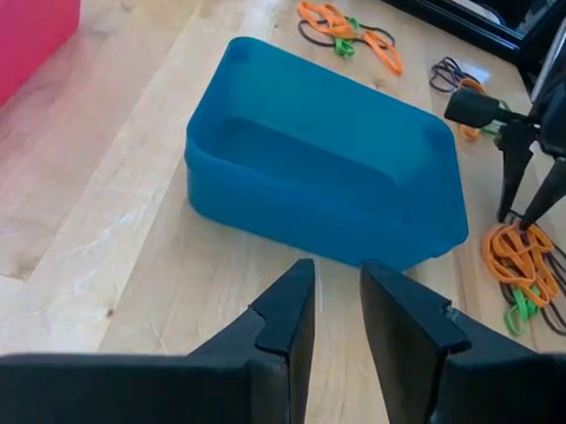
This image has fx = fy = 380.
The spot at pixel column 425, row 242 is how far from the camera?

23.1 cm

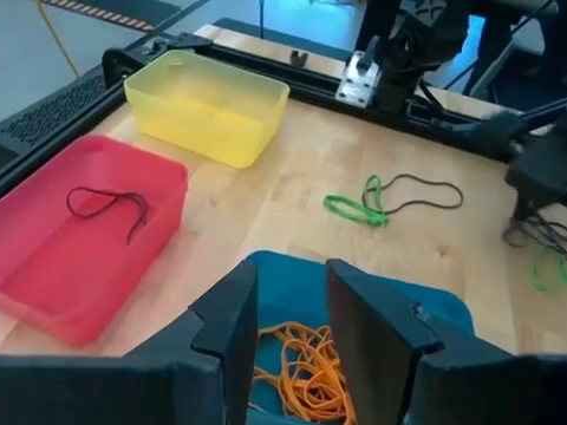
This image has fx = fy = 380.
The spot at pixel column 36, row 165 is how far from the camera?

41.8 cm

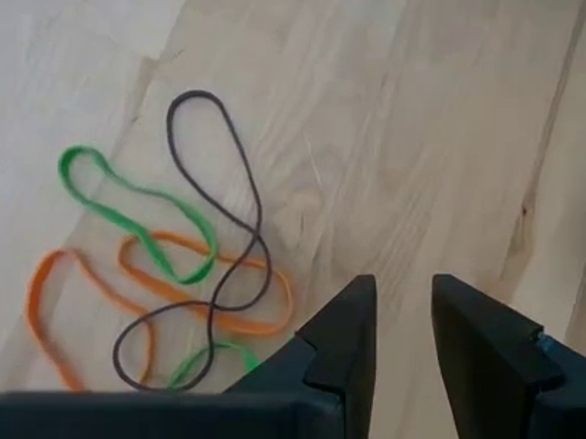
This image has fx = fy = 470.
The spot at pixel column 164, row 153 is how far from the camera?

21.1 cm

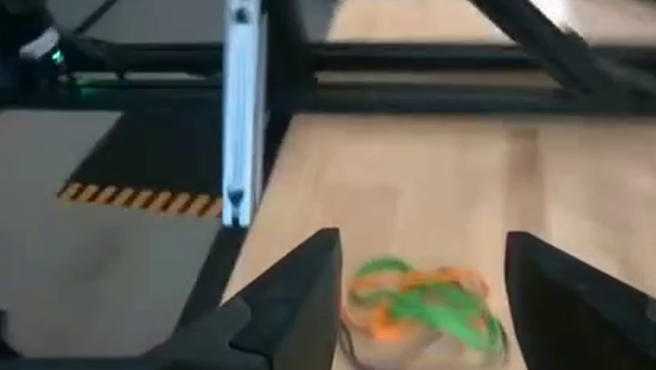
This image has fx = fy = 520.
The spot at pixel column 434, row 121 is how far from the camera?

37.8 cm

